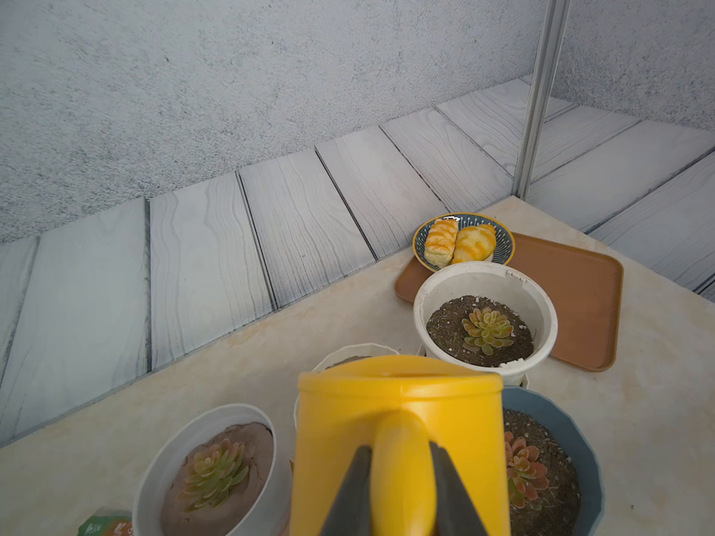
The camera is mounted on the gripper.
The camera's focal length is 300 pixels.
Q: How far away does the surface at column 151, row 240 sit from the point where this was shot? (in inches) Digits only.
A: 19.0
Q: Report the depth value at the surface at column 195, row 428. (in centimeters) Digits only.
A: 34.4
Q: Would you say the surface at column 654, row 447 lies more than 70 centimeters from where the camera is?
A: no
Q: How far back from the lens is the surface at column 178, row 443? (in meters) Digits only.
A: 0.332
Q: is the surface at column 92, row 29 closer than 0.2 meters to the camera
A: no
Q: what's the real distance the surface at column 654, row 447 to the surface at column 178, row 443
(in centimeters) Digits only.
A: 56.1
